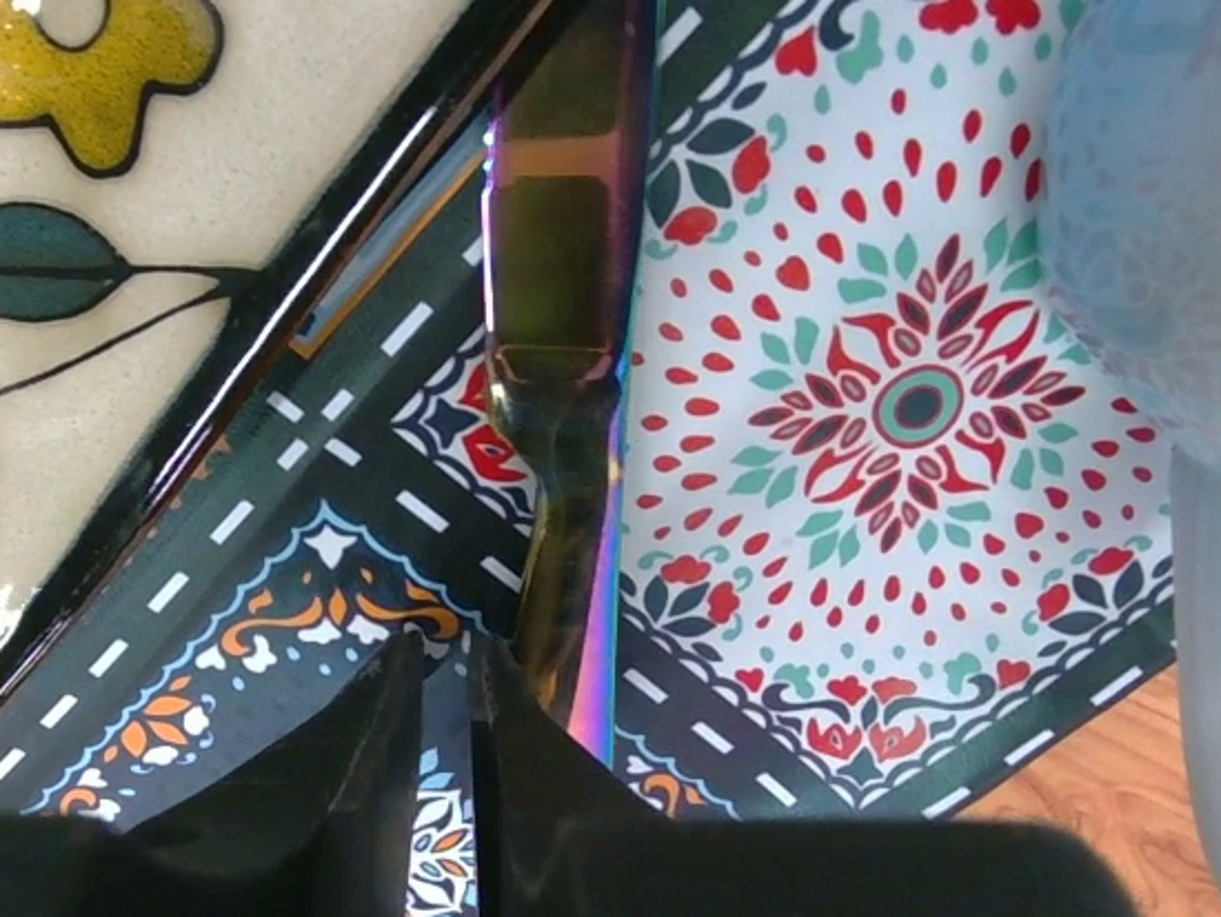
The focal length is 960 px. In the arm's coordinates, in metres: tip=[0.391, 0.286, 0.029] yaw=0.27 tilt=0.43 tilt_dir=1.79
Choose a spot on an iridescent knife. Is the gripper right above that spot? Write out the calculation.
Iridescent knife: pixel (578, 109)
Going straight down, the gripper lands at: (444, 647)
Error right in the picture ≈ 0.017 m
Error up in the picture ≈ 0.078 m
Picture right, in the arm's axes = (cos(yaw), sin(yaw)) = (cos(0.27), sin(0.27)) = (0.964, 0.267)
Picture up, in the arm's axes = (-sin(yaw), cos(yaw)) = (-0.267, 0.964)
Move = error right × picture right + error up × picture up = 0.017 × (0.964, 0.267) + 0.078 × (-0.267, 0.964) = (-0.004, 0.080) m
Target = tip + move = (0.391, 0.286) + (-0.004, 0.080) = (0.387, 0.366) m
Distance to move = √((-0.004)² + 0.080²) = 0.080 m
Lined up (within 0.02 m)? 0.080 ≥ 0.02, so no
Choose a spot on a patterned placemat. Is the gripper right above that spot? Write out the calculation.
Patterned placemat: pixel (900, 545)
Going straight down, the gripper lands at: (444, 647)
Error right in the picture ≈ 0.068 m
Error up in the picture ≈ 0.018 m
Picture right, in the arm's axes = (cos(yaw), sin(yaw)) = (cos(0.27), sin(0.27)) = (0.964, 0.267)
Picture up, in the arm's axes = (-sin(yaw), cos(yaw)) = (-0.267, 0.964)
Move = error right × picture right + error up × picture up = 0.068 × (0.964, 0.267) + 0.018 × (-0.267, 0.964) = (0.061, 0.036) m
Target = tip + move = (0.391, 0.286) + (0.061, 0.036) = (0.452, 0.322) m
Distance to move = √(0.061² + 0.036²) = 0.071 m
Lined up (within 0.02 m)? 0.071 ≥ 0.02, so no
